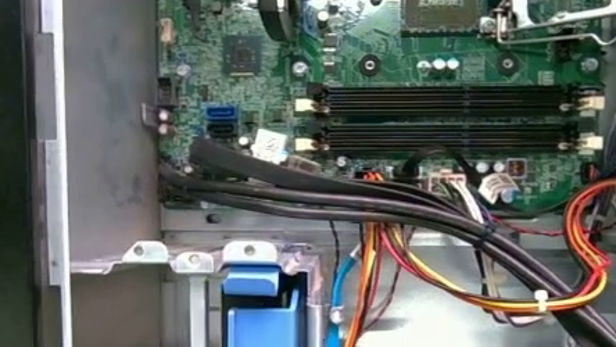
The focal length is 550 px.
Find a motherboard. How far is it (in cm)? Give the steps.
Position in the image: (329, 45)
Edges: (158, 63), (601, 63)
Apparent size = 601 - 158 = 443 px
Real size ≈ 24.5 cm
Distance = focal length * real size / apparent size = 550 * 24.5 / 443 = 30.4 cm
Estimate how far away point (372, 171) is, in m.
0.293
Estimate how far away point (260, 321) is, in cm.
17.6
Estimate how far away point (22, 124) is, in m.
0.161
